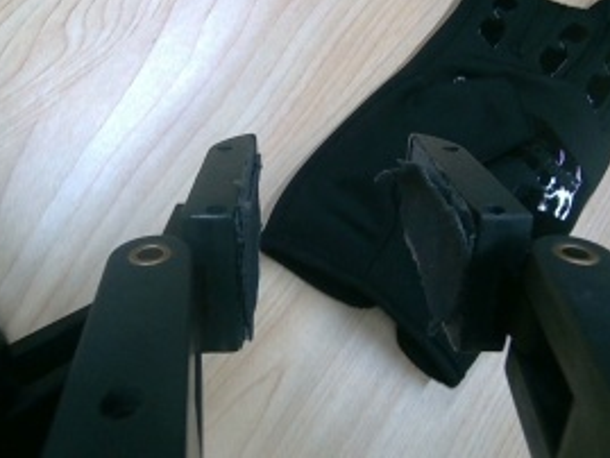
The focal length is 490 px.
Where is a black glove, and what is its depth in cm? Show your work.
Position in the image: (524, 80)
Opposite edges: (389, 81), (576, 217)
Size in pixels = √((576 - 389)² + (217 - 81)²) = 231 px
True size ≈ 10.0 cm
Depth = focal length · true size / size in pixels = 490 · 10.0 / 231 = 21.2 cm
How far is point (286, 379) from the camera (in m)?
0.18
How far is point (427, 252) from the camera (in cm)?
9.9
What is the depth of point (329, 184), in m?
0.19
